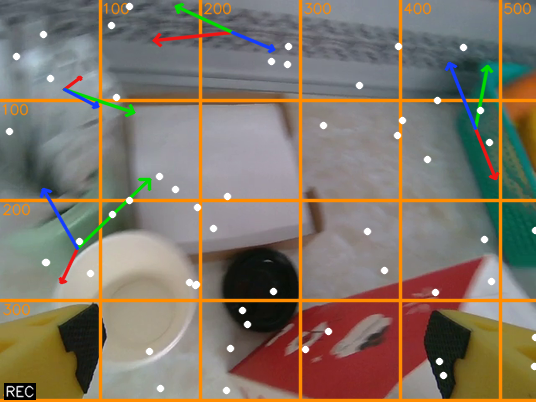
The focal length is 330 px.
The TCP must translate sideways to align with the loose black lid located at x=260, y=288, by 4 mm left.
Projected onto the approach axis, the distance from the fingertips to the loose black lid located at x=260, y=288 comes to 227 mm.
